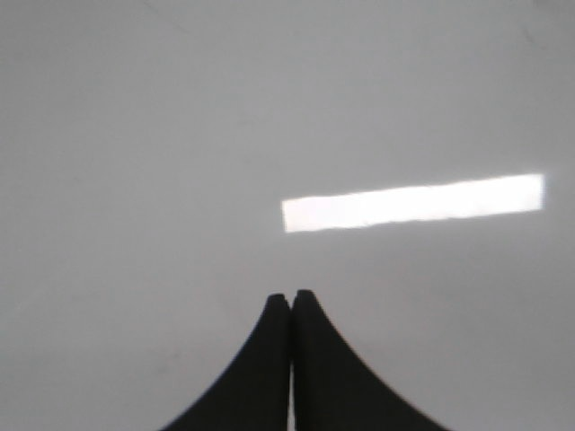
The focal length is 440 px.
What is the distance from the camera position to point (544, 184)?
0.710 ft

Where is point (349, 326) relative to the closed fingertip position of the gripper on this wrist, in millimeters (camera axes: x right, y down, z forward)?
(27, 25, 91)

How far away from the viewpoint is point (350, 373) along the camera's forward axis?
0.076 meters

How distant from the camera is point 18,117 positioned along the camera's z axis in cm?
31.1

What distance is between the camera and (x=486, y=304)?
0.650ft

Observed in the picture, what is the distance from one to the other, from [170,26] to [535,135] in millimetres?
252

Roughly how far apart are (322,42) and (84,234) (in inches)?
7.41

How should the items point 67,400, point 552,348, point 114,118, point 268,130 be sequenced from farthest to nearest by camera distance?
point 114,118
point 268,130
point 67,400
point 552,348

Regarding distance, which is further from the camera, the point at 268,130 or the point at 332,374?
the point at 268,130

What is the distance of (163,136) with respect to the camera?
10.98 inches

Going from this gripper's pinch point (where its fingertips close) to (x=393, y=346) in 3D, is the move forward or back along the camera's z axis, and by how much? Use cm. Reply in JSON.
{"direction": "forward", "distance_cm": 8.3}

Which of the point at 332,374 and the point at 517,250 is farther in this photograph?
the point at 517,250

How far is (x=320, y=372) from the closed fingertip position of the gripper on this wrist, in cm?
4.1

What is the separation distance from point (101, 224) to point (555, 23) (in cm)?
28.7

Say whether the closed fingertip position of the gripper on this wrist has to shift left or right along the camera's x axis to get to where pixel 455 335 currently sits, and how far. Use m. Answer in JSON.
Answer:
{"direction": "right", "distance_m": 0.072}

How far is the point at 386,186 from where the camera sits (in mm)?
233

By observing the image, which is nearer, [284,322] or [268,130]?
[284,322]

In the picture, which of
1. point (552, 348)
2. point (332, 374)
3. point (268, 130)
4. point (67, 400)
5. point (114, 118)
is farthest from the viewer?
point (114, 118)

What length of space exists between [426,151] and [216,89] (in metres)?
0.139

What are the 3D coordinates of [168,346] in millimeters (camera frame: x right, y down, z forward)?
(-62, 71, 224)

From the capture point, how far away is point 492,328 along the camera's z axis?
19.4 centimetres

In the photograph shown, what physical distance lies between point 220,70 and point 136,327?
6.66 inches

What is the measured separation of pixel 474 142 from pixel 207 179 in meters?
0.149

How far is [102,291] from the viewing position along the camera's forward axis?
0.240 m

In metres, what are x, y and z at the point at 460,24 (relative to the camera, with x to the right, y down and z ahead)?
(0.103, -0.110, 0.269)

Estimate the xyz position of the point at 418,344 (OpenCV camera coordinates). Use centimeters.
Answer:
(5.7, 6.2, 19.8)

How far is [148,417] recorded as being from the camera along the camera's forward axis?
0.687 feet
